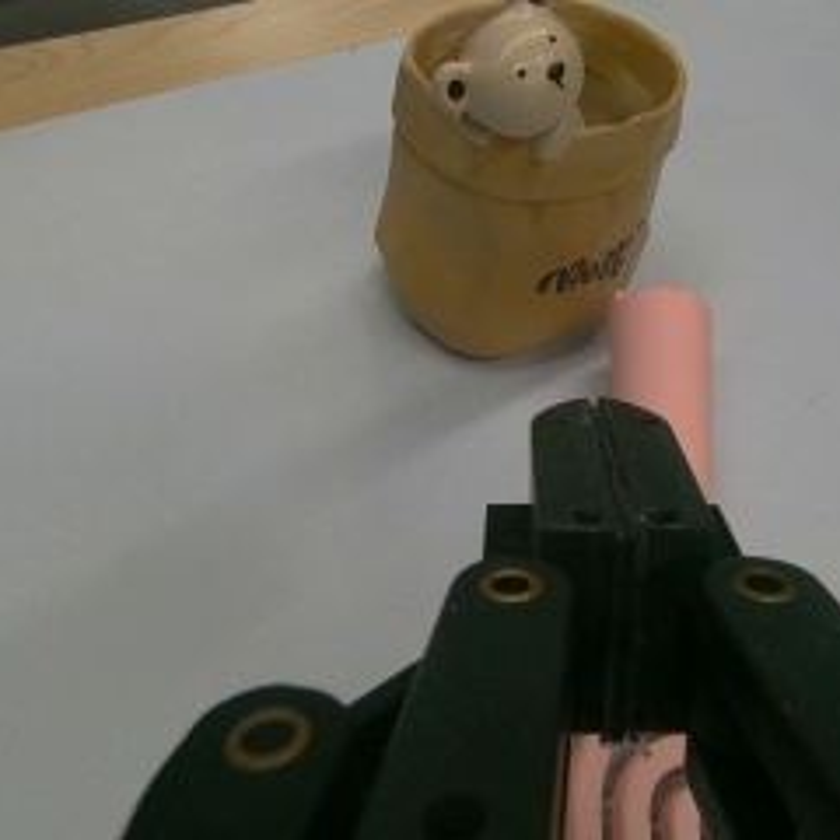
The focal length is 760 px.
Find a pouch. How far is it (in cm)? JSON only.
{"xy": [526, 194], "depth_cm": 18.8}
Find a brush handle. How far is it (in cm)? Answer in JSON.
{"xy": [663, 344], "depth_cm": 20.4}
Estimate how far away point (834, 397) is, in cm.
24.7
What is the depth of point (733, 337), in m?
0.26
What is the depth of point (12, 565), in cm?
18.1
